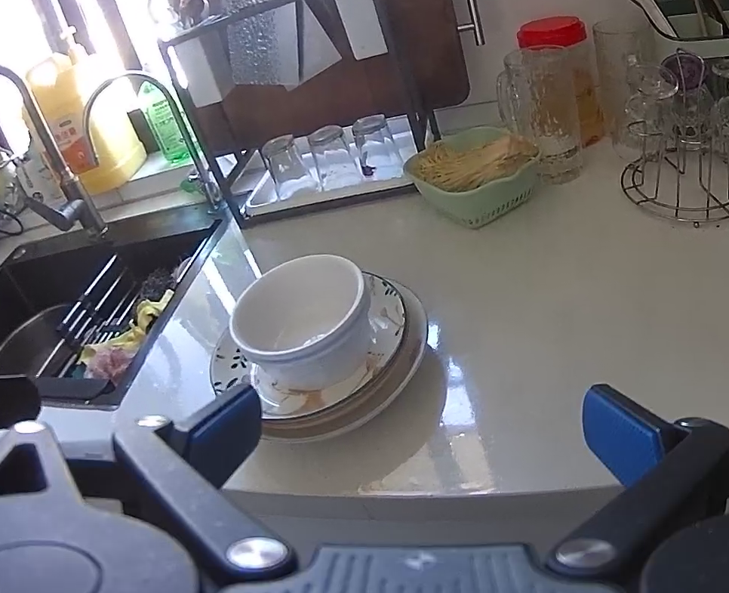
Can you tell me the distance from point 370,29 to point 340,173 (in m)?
0.23

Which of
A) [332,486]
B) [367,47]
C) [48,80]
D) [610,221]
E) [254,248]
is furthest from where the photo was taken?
[48,80]

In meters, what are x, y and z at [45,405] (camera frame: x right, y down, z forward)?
(-0.399, 0.140, 0.606)

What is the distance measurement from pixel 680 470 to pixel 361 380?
383 millimetres

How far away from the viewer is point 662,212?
52.6 centimetres

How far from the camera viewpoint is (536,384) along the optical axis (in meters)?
0.42

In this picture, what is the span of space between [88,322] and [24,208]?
0.57 metres

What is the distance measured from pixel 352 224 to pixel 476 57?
11.41 inches

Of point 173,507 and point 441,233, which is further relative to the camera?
point 441,233

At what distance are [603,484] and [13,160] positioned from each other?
1.32 metres

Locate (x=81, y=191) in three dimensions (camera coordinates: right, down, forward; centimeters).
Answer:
(-52.2, -18.1, 91.9)

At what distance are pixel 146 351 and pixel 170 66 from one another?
0.35m

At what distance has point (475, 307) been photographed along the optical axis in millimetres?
516

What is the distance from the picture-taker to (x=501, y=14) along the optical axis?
670 mm

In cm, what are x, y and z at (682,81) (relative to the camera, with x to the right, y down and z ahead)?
(33.2, -22.4, 48.6)

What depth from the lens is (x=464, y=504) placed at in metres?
0.37

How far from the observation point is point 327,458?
432mm

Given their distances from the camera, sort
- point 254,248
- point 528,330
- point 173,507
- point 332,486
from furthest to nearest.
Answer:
point 254,248 > point 528,330 > point 332,486 > point 173,507

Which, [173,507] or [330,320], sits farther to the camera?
[330,320]

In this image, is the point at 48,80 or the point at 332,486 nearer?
the point at 332,486

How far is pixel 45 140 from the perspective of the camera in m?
0.85

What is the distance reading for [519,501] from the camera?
357mm

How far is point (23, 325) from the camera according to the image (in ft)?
3.50
